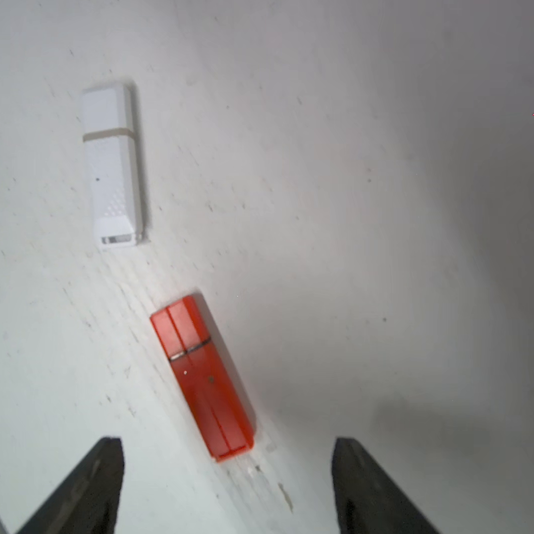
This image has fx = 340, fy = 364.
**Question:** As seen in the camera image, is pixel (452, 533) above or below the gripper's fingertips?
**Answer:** Pixel (452, 533) appears below the gripper's fingertips in the camera image.

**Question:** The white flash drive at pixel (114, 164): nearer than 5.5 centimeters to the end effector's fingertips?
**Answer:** No

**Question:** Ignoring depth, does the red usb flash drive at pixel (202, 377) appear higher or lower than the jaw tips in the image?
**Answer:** In the image, the red usb flash drive at pixel (202, 377) appears higher than the jaw tips.

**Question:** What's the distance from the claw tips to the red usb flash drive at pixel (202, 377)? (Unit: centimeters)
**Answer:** About 2.7 centimeters straight-line.

